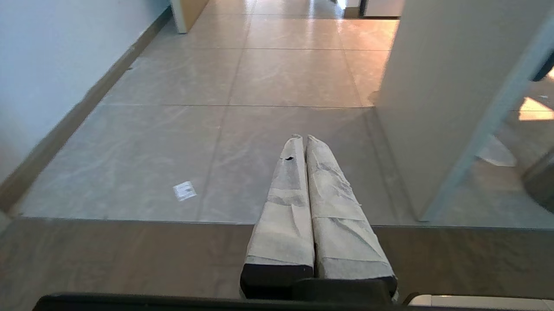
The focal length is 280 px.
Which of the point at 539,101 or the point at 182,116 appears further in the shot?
the point at 539,101

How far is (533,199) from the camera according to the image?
3.044ft

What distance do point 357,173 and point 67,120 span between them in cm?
117.7

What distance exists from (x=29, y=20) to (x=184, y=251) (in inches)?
38.37

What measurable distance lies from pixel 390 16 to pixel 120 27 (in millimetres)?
1830

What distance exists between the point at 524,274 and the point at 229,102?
121.5 centimetres

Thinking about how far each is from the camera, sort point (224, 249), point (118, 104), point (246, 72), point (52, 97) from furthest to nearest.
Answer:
point (246, 72)
point (118, 104)
point (52, 97)
point (224, 249)

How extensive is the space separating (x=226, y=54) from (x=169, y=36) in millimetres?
485

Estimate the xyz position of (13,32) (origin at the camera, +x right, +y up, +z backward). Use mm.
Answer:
(-864, 422, -925)

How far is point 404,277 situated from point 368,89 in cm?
94.7

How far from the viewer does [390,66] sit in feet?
3.649

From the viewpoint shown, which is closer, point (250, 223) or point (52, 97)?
point (250, 223)

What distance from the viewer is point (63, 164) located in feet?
3.433

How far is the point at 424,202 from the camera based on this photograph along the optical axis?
0.832m

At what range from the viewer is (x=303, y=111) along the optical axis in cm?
127.1

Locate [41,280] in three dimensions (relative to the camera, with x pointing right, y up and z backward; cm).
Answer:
(-62.6, -32.1, -75.0)

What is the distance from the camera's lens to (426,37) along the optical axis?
0.823 meters

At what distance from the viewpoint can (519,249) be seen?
0.812m

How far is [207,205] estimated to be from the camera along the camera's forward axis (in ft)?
2.992

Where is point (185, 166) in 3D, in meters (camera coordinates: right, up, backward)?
(-0.333, -0.021, -1.036)

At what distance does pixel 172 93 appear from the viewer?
1374 mm

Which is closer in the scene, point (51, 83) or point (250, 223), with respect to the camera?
point (250, 223)

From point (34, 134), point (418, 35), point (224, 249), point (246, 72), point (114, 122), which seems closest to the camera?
point (224, 249)
